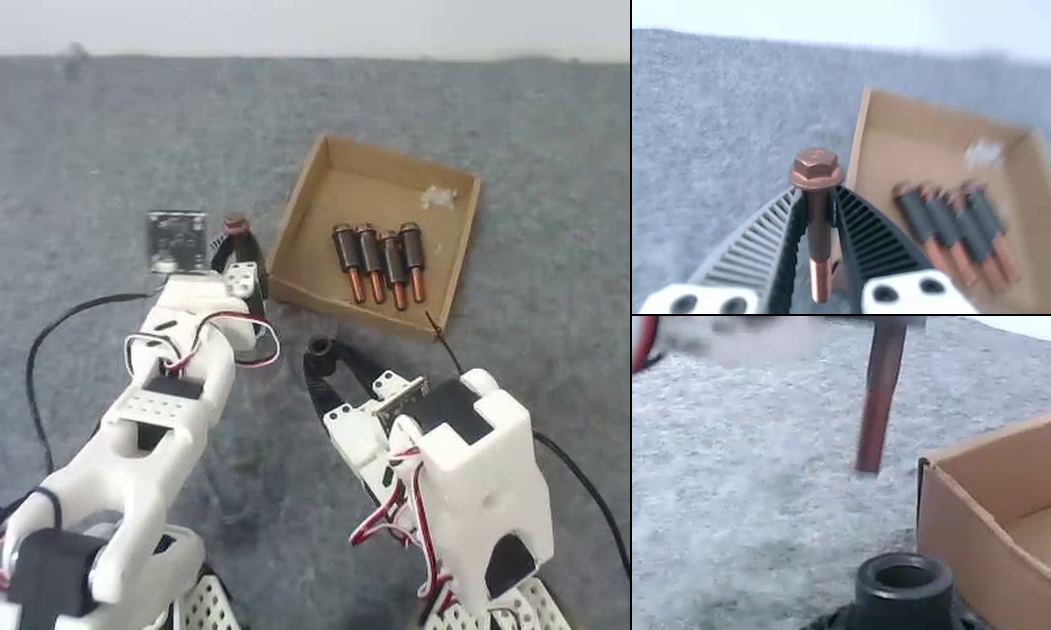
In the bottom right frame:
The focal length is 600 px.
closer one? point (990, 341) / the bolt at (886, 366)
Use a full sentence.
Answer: In this photo, of point (990, 341) and the bolt at (886, 366), the one closer to the camera is the bolt at (886, 366).
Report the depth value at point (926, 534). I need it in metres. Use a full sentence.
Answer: Seen from the camera, point (926, 534) lies at a depth of 0.203 metres.
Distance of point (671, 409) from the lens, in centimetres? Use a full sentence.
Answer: Point (671, 409) is at a depth of 34.0 centimetres.
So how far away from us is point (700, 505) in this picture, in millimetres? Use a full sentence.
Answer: The camera is separated from point (700, 505) by 255 millimetres.
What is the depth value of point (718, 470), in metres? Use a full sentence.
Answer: Point (718, 470) has a depth from the camera of 0.280 metres.
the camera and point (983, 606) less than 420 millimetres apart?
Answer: Yes.
